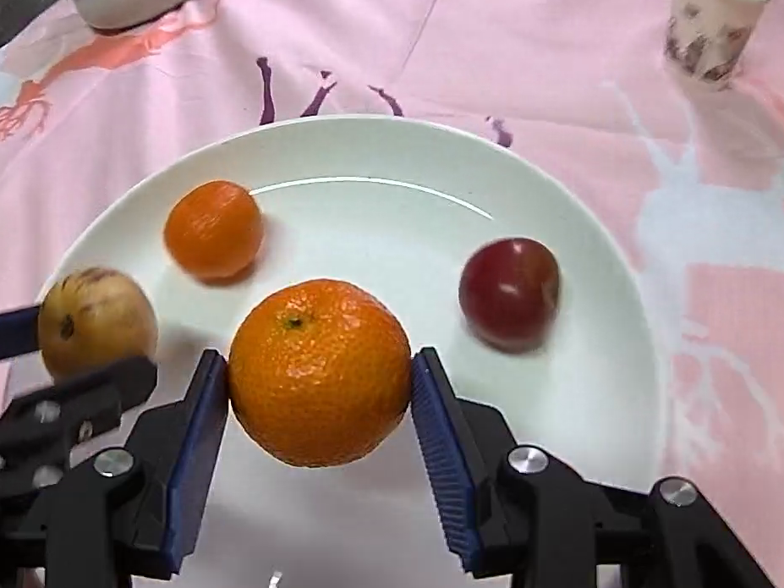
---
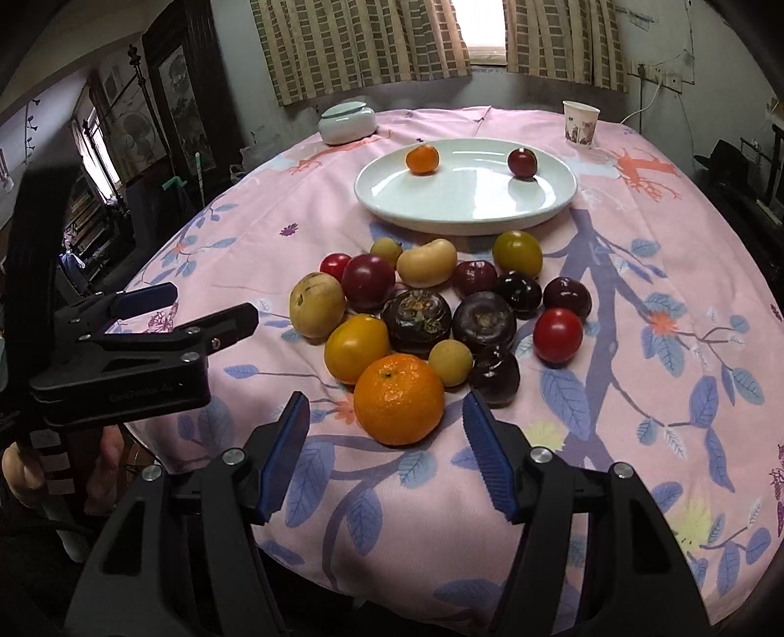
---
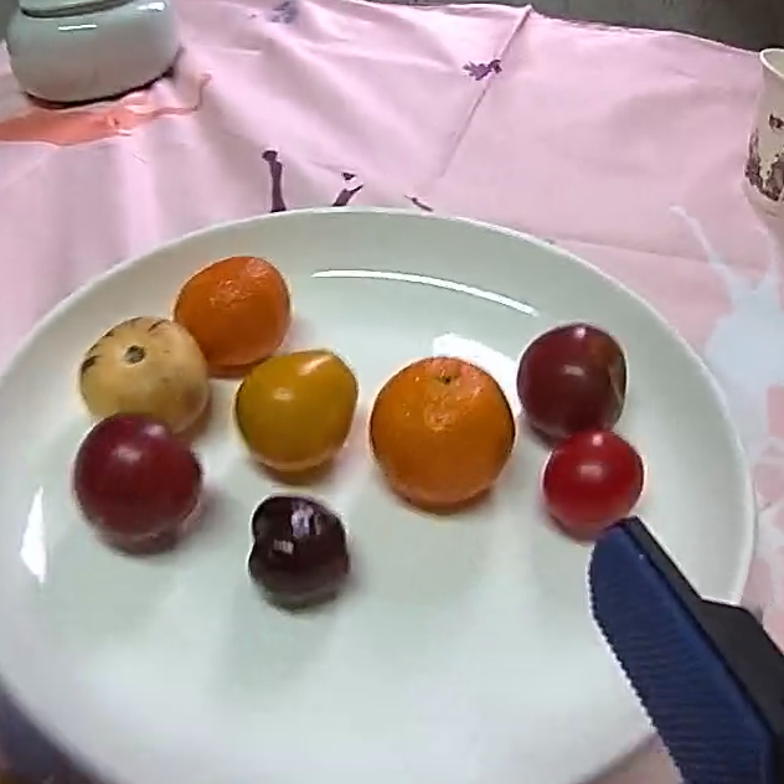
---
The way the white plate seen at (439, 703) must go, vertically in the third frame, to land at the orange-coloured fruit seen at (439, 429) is up.
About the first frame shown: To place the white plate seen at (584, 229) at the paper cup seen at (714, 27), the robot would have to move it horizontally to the right in the image.
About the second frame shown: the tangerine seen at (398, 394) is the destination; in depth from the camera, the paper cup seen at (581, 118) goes closer
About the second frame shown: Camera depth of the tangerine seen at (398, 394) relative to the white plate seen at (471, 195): closer.
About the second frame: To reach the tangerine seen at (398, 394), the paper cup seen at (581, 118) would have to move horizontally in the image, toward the left.
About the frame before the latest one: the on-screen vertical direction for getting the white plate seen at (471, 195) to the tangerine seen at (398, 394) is down
